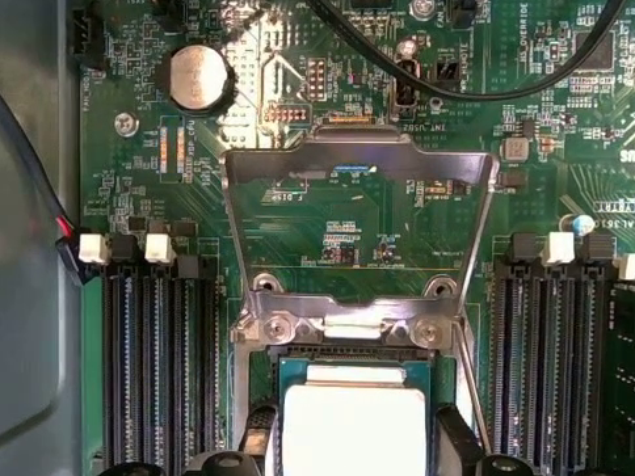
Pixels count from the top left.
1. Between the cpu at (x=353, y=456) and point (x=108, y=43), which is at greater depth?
Point (x=108, y=43).
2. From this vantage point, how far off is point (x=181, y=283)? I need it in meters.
Approximately 0.163 m.
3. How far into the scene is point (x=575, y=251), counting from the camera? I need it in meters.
Approximately 0.147 m.
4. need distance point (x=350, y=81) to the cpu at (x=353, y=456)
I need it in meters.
Approximately 0.113 m.
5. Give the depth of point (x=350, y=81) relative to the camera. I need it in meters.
Approximately 0.165 m.
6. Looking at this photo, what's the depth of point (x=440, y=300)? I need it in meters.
Approximately 0.156 m.
